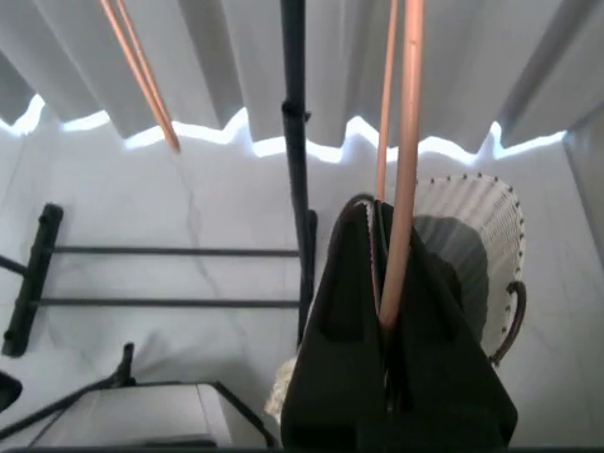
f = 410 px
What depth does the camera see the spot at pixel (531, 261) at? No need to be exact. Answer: 117 centimeters, roughly.
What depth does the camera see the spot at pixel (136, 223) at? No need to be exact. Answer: 121 centimeters, roughly.
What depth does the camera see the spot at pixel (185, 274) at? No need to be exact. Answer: 115 centimeters, roughly.
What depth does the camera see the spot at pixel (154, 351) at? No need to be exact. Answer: 108 centimeters, roughly.
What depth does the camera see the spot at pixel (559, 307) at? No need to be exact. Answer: 112 centimeters, roughly.
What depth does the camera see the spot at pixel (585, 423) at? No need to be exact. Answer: 100 centimeters, roughly.
